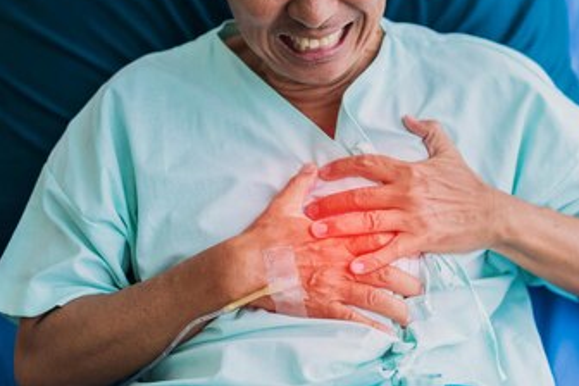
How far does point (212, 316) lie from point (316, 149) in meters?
0.25

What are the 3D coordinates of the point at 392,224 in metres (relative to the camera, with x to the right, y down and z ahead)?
(0.12, 0.04, 1.46)

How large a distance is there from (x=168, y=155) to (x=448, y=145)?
1.12 ft

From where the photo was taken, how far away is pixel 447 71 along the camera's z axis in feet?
5.27

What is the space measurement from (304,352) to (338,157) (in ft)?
0.85

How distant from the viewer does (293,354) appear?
1423 millimetres

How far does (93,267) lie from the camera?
60.6 inches

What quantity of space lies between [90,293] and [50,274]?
0.17 feet

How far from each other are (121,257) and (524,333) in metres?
0.51

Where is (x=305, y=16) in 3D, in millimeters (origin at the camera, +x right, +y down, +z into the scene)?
(18, -200, 1441)

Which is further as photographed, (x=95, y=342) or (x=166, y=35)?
(x=166, y=35)

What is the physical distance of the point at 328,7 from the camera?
1.45 m

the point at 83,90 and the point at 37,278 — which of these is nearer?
the point at 37,278

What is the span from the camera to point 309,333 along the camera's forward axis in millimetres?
1459

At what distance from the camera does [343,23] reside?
4.87 ft

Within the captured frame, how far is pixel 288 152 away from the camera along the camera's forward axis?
1.55m

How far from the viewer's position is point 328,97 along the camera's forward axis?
1.61m

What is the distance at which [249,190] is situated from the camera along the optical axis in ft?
5.06

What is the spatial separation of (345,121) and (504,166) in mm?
204

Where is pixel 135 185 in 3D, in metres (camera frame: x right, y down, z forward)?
(-0.19, -0.01, 1.58)

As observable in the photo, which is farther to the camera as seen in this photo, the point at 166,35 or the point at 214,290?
the point at 166,35
